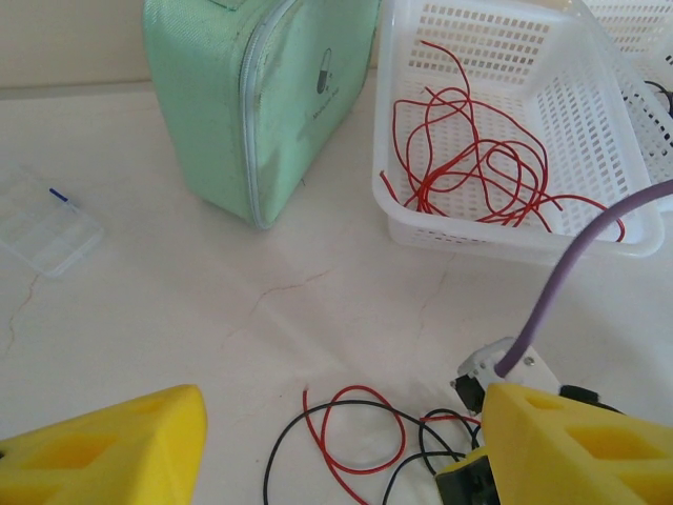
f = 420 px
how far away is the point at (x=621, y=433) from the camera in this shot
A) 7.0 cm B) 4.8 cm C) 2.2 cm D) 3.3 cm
A

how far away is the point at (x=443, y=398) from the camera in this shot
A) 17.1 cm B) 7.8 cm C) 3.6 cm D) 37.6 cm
D

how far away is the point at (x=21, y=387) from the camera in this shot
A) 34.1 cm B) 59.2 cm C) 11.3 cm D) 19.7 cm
A

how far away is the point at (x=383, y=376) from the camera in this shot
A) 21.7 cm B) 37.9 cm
B

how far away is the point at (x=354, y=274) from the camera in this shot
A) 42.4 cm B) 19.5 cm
A

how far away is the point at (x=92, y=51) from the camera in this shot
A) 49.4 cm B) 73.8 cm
A

